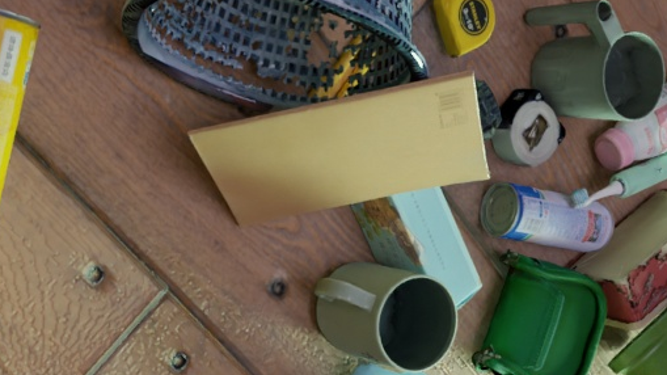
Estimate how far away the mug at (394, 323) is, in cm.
101.8
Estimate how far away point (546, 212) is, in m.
1.143
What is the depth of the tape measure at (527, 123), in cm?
115.6
